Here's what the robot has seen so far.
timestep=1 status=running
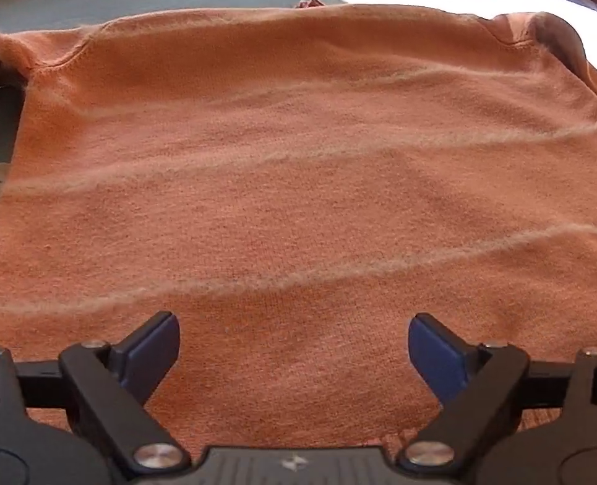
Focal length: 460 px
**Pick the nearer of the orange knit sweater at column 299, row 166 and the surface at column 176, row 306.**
surface at column 176, row 306

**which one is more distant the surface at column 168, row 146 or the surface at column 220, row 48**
surface at column 220, row 48

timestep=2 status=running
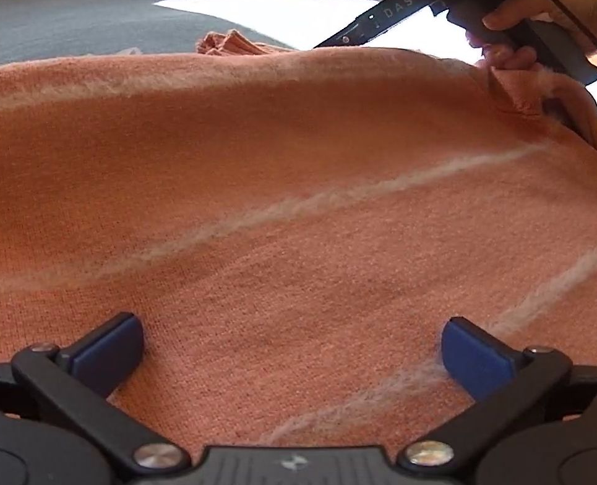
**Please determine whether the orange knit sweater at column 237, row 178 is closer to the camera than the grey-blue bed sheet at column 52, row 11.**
Yep.

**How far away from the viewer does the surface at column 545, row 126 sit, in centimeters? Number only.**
29.1

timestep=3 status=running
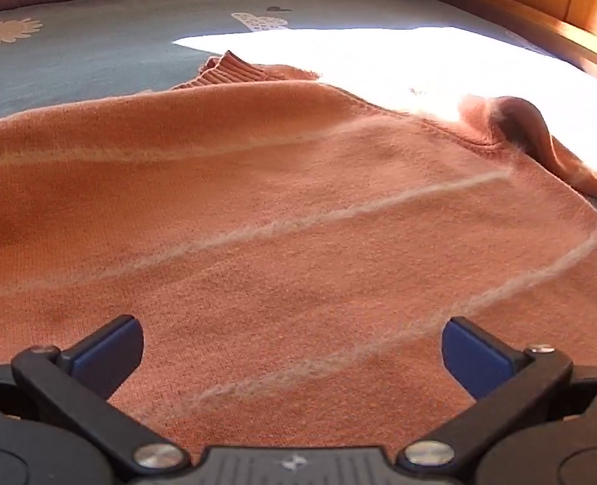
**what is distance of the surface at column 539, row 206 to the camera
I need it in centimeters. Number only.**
29.6

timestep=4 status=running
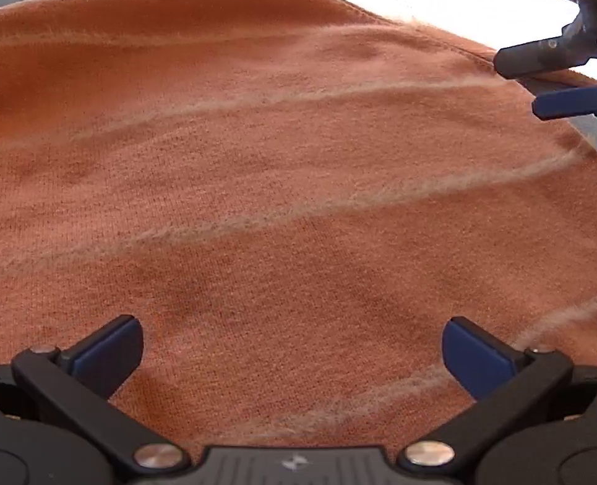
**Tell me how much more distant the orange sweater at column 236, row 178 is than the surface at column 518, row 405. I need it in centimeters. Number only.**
14.1

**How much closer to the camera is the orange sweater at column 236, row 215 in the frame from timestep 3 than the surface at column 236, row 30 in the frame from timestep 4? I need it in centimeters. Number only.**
5.3

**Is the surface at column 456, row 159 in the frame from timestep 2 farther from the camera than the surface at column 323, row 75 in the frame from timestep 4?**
Nope.

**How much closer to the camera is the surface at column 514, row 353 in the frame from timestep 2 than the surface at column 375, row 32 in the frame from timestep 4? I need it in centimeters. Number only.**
23.5

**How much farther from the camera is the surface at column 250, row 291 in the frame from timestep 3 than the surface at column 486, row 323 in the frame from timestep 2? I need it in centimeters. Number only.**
5.8

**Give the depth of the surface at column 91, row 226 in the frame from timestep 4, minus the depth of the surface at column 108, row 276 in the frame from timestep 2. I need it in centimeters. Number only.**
3.3

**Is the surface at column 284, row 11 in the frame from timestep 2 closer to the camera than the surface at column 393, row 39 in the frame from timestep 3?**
Yep.

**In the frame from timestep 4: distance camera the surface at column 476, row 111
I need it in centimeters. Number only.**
28.2

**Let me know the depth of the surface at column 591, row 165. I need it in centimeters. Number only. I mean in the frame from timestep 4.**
25.7

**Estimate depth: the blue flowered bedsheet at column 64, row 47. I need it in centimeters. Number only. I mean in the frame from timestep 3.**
46.5

